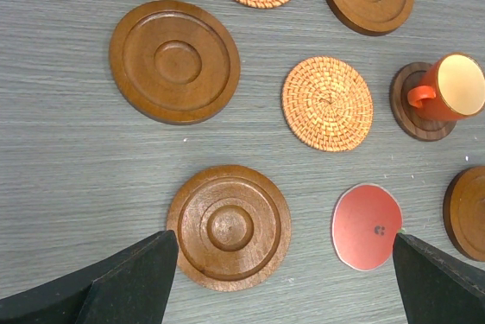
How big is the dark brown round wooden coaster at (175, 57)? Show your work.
True span ≈ 10.9 cm
Opposite edges: (126, 14), (221, 109)
Span in the image = √((221 − 126)² + (109 − 14)²) = 134 px
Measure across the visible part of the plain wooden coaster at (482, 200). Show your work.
True span ≈ 10.7 cm
Opposite edges: (484, 166), (484, 261)
Span in the image = 261 − 166 = 95 px
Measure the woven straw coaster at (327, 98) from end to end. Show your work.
True span ≈ 9.6 cm
Opposite edges: (327, 57), (327, 150)
Span in the image = 150 − 57 = 93 px
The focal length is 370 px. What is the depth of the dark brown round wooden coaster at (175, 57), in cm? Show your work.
Depth = focal length × true span / span in the image = 370 × 10.9 / 134 = 30.1 cm
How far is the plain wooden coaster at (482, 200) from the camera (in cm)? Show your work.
Depth = focal length × true span / span in the image = 370 × 10.7 / 95 = 41.7 cm
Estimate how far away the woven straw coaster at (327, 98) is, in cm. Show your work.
Depth = focal length × true span / span in the image = 370 × 9.6 / 93 = 38.2 cm
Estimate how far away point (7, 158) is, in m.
0.28
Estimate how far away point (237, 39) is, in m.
0.35
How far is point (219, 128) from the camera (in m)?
0.34
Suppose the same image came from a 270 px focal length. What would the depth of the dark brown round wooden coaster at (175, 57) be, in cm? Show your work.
Depth = focal length × true span / span in the image = 270 × 10.9 / 134 = 22.0 cm
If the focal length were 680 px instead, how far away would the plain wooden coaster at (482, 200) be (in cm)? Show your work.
Depth = focal length × true span / span in the image = 680 × 10.7 / 95 = 76.6 cm
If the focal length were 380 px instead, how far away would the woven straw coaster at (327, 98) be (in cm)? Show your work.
Depth = focal length × true span / span in the image = 380 × 9.6 / 93 = 39.2 cm
